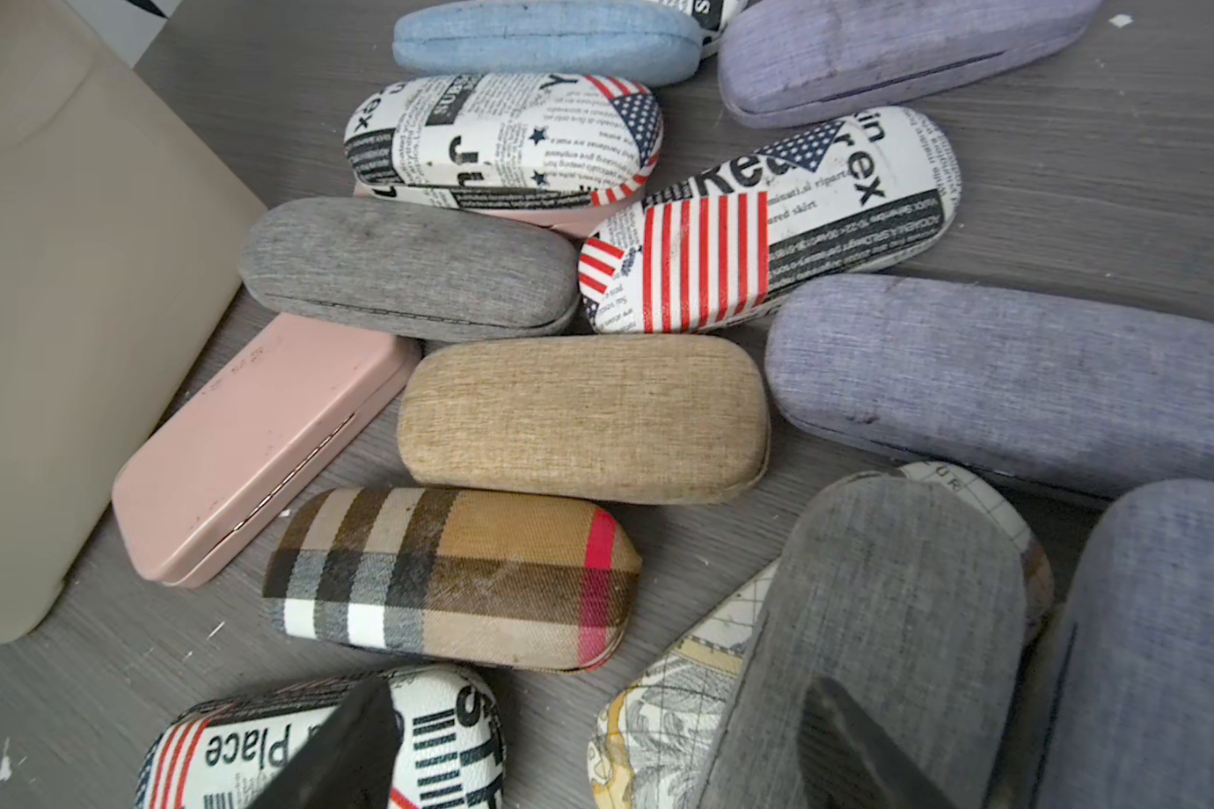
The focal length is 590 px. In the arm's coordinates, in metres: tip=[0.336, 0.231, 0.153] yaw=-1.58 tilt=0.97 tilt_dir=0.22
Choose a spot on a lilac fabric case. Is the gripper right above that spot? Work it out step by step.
Lilac fabric case: pixel (921, 21)
Where the gripper would land: (710, 701)
Error right in the picture: about 0.108 m
Error up in the picture: about 0.238 m
Picture right, in the arm's axes = (cos(yaw), sin(yaw)) = (cos(-1.58), sin(-1.58)) = (-0.009, -1.000)
Picture up, in the arm's axes = (-sin(yaw), cos(yaw)) = (1.000, -0.009)
Move = error right * picture right + error up * picture up = 0.108 * (-0.009, -1.000) + 0.238 * (1.000, -0.009) = (0.237, -0.110) m
Target = tip + move = (0.336, 0.231) + (0.237, -0.110) = (0.573, 0.121) m
Length of the move = sqrt(0.237^2 + (-0.110)^2) = 0.261 m
Lined up (within 0.02 m)? 0.261 >= 0.02, so no
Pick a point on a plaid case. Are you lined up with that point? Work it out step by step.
Plaid case: pixel (457, 574)
Where the gripper would land: (710, 701)
Error right in the picture: about -0.088 m
Error up in the picture: about 0.037 m
Picture right, in the arm's axes = (cos(yaw), sin(yaw)) = (cos(-1.58), sin(-1.58)) = (-0.009, -1.000)
Picture up, in the arm's axes = (-sin(yaw), cos(yaw)) = (1.000, -0.009)
Move = error right * picture right + error up * picture up = -0.088 * (-0.009, -1.000) + 0.037 * (1.000, -0.009) = (0.038, 0.088) m
Target = tip + move = (0.336, 0.231) + (0.038, 0.088) = (0.374, 0.319) m
Length of the move = sqrt(0.038^2 + 0.088^2) = 0.096 m
Lined up (within 0.02 m)? 0.096 >= 0.02, so no
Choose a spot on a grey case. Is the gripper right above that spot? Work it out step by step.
Grey case: pixel (369, 263)
Where the gripper would land: (710, 701)
Error right in the picture: about -0.131 m
Error up in the picture: about 0.156 m
Picture right, in the arm's axes = (cos(yaw), sin(yaw)) = (cos(-1.58), sin(-1.58)) = (-0.009, -1.000)
Picture up, in the arm's axes = (-sin(yaw), cos(yaw)) = (1.000, -0.009)
Move = error right * picture right + error up * picture up = -0.131 * (-0.009, -1.000) + 0.156 * (1.000, -0.009) = (0.157, 0.130) m
Target = tip + move = (0.336, 0.231) + (0.157, 0.130) = (0.493, 0.361) m
Length of the move = sqrt(0.157^2 + 0.130^2) = 0.204 m
Lined up (within 0.02 m)? 0.204 >= 0.02, so no
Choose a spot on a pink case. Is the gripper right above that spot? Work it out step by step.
Pink case: pixel (217, 471)
Where the gripper would land: (710, 701)
Error right in the picture: about -0.224 m
Error up in the picture: about 0.086 m
Picture right, in the arm's axes = (cos(yaw), sin(yaw)) = (cos(-1.58), sin(-1.58)) = (-0.009, -1.000)
Picture up, in the arm's axes = (-sin(yaw), cos(yaw)) = (1.000, -0.009)
Move = error right * picture right + error up * picture up = -0.224 * (-0.009, -1.000) + 0.086 * (1.000, -0.009) = (0.088, 0.223) m
Target = tip + move = (0.336, 0.231) + (0.088, 0.223) = (0.424, 0.454) m
Length of the move = sqrt(0.088^2 + 0.223^2) = 0.240 m
Lined up (within 0.02 m)? 0.240 >= 0.02, so no
